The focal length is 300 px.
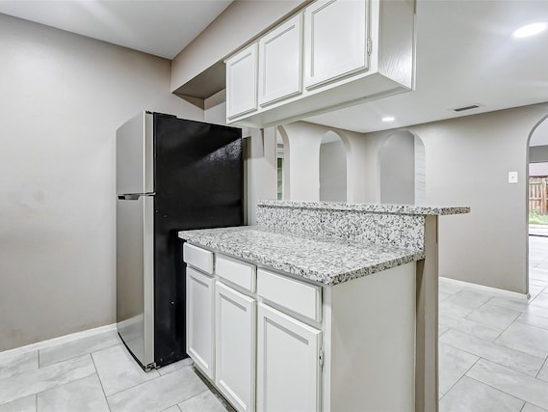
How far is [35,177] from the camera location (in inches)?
86.7

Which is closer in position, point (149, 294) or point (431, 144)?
point (149, 294)

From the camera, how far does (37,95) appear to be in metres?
2.21

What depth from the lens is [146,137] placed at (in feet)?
6.07

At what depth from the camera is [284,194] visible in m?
3.95

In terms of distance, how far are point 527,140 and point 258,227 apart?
3380 mm

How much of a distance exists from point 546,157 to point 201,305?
29.0ft

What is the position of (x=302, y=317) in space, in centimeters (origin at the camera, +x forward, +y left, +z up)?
(106, -10, -40)

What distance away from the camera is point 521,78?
264cm

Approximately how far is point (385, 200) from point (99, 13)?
5.45 meters

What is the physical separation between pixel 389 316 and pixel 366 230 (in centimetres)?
44

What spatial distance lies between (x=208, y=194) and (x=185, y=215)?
224 millimetres

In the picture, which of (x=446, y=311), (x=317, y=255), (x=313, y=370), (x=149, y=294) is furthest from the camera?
(x=446, y=311)

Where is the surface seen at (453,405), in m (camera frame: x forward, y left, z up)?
(1.62, -0.99, -1.10)

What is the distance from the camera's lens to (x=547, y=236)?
7963 mm

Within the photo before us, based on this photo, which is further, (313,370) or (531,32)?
(531,32)

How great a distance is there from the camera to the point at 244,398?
1.36 metres

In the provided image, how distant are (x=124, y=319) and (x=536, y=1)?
3.31 meters

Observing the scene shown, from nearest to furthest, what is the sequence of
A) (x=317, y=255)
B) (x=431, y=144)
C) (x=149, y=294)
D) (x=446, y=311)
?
(x=317, y=255), (x=149, y=294), (x=446, y=311), (x=431, y=144)

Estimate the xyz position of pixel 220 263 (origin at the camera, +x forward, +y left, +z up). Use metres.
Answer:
(1.55, 0.28, -0.30)

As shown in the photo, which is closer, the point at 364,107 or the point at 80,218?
the point at 80,218

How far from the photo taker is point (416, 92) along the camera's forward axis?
3107mm

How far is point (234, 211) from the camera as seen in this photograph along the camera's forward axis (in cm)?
229
